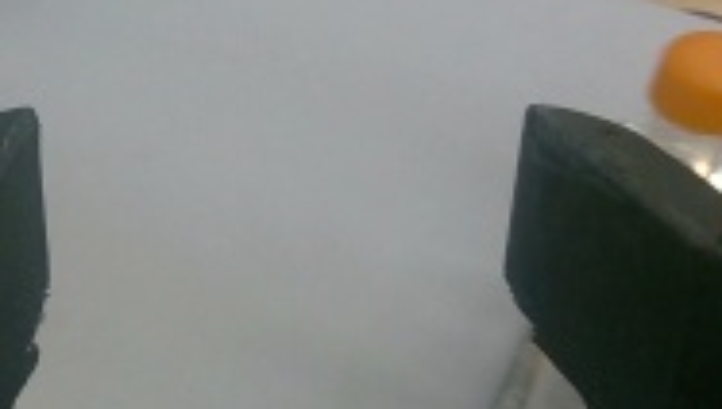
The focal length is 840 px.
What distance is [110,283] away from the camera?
273 millimetres

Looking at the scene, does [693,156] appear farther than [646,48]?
No

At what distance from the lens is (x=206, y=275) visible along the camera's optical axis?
281 millimetres

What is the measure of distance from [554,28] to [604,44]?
0.89 inches

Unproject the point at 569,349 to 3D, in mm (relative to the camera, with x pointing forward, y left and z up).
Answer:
(99, -22, -16)

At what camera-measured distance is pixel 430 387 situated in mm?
263

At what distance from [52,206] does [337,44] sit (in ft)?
0.50

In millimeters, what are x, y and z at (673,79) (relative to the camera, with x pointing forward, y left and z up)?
(177, -60, 25)

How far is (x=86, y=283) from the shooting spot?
0.892 feet

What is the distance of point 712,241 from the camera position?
0.263 ft

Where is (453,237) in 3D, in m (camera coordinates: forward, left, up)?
(0.307, -0.031, -0.011)

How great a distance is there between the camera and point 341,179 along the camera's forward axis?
32.1cm

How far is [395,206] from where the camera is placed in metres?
0.31

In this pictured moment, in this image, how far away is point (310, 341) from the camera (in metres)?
0.27

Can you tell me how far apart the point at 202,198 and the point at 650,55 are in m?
0.21

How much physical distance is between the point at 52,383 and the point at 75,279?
0.04 m

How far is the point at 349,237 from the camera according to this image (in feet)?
0.99

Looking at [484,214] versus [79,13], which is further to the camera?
[79,13]

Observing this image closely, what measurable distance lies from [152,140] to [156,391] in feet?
0.37

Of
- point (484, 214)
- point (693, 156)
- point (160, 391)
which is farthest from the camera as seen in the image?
point (484, 214)

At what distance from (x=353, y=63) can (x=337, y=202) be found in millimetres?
85

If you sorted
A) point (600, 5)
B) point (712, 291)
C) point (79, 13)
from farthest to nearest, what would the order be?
point (600, 5) → point (79, 13) → point (712, 291)

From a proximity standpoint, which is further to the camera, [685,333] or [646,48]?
[646,48]
